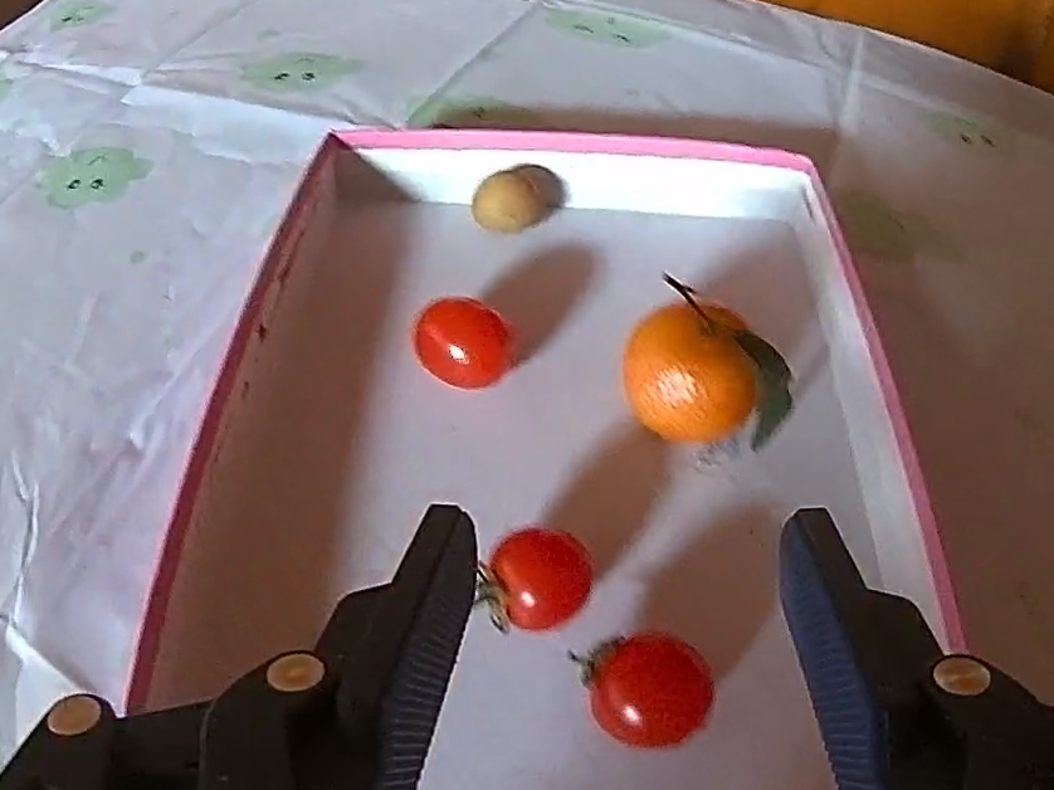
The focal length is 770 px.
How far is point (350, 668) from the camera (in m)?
0.07
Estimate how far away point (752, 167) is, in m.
0.28
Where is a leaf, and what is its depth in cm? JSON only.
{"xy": [772, 376], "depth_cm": 20.9}
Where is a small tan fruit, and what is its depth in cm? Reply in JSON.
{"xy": [515, 200], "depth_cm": 26.8}
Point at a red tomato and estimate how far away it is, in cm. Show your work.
Location: (458, 336)
Opposite edges: (415, 342), (511, 342)
Size in pixels = 511 - 415 = 96 px
True size ≈ 2.8 cm
Distance = focal length × true size / size in pixels = 770 × 2.8 / 96 = 22.5 cm
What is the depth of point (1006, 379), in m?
0.26
